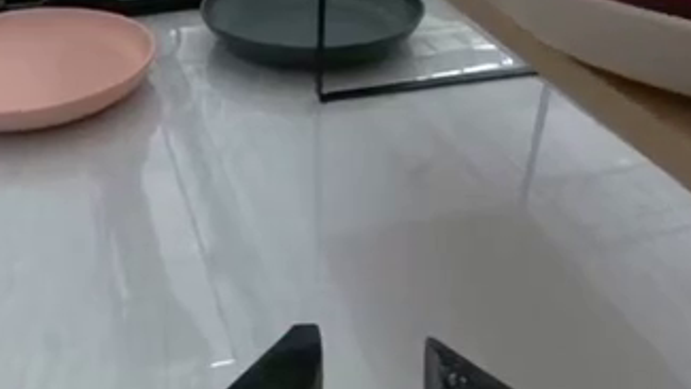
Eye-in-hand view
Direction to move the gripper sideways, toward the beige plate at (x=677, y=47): right.
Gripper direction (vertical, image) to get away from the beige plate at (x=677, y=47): down.
